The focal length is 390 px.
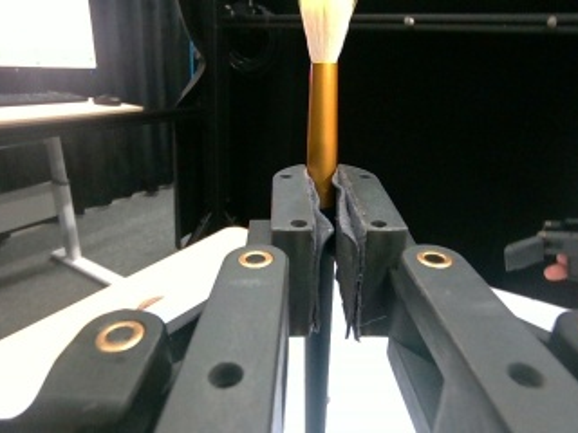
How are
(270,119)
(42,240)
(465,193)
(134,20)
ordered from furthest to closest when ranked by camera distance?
(134,20) → (42,240) → (270,119) → (465,193)

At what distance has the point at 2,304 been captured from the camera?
1514mm

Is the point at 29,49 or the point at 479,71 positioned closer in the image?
the point at 479,71

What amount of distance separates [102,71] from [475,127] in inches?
78.68

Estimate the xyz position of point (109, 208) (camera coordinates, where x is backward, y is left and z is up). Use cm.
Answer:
(-249.3, 113.7, 5.1)

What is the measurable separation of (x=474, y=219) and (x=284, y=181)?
112.0 centimetres

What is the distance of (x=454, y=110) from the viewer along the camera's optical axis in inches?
41.80

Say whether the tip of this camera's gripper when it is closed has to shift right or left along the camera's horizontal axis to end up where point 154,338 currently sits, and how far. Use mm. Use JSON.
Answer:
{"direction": "left", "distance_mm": 26}

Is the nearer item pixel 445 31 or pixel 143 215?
pixel 445 31

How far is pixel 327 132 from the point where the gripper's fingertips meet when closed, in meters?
0.021

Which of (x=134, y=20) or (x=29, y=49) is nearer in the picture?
(x=29, y=49)

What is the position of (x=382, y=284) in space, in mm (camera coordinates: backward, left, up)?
(-86, -20, -15)

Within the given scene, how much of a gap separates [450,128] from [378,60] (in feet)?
0.948

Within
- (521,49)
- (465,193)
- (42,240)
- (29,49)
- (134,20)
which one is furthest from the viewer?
(134,20)

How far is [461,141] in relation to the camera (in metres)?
1.069

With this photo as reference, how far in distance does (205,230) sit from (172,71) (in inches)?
58.23

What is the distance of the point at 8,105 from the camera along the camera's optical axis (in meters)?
1.249

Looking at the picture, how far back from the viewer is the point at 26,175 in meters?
1.939

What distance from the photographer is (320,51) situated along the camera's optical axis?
0.106m

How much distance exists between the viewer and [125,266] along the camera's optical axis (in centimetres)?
183.2

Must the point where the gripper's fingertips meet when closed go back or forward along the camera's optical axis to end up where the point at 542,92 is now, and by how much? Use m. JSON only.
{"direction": "forward", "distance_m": 0.844}

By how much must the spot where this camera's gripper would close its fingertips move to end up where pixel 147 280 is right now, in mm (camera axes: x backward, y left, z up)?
(-418, 195, -90)

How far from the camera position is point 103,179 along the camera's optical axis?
94.54 inches

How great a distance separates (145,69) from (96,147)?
55.9 centimetres

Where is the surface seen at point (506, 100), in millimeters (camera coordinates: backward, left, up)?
(-993, -559, 299)

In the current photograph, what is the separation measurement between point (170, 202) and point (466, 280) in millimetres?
2707

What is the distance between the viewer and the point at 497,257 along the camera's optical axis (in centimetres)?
109.1
